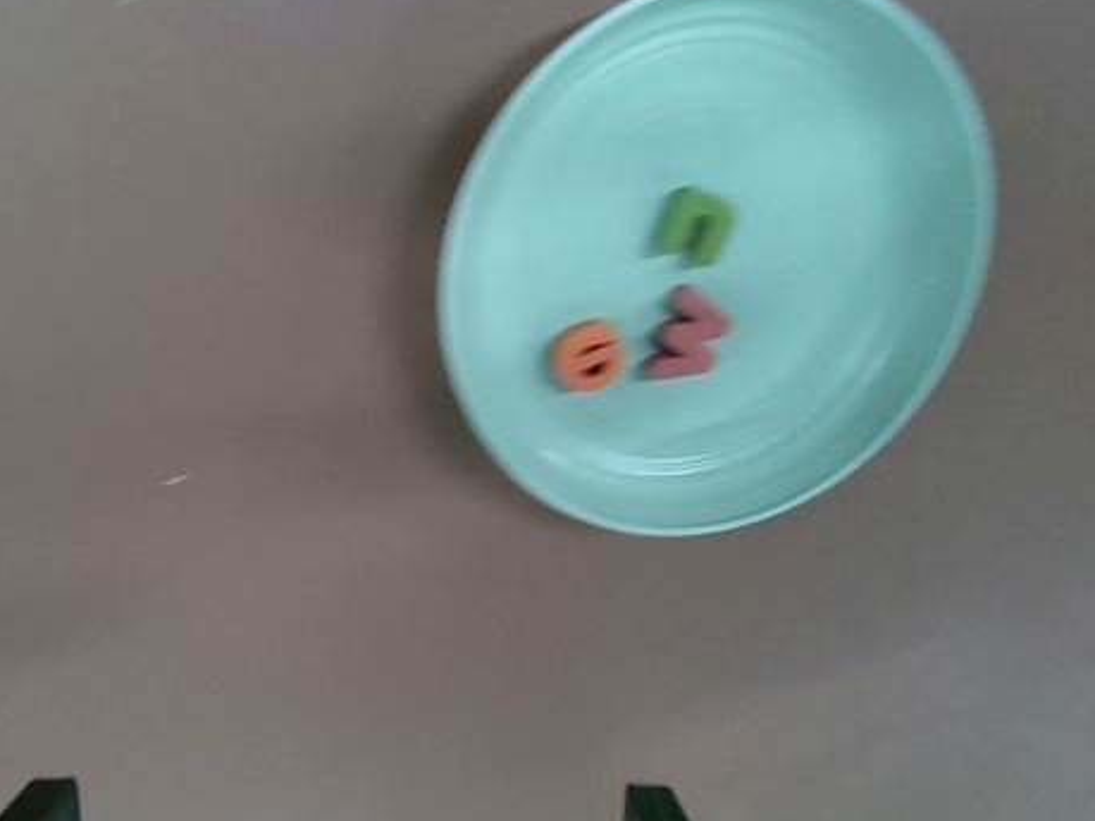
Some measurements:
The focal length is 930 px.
The green plate near 845,158: how wide? Tell me briefly.
Somewhere near 0.198 m.

